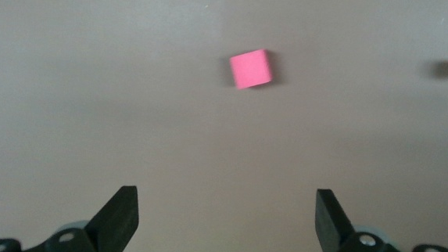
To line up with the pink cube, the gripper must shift right.
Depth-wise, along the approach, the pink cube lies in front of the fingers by 38 centimeters.
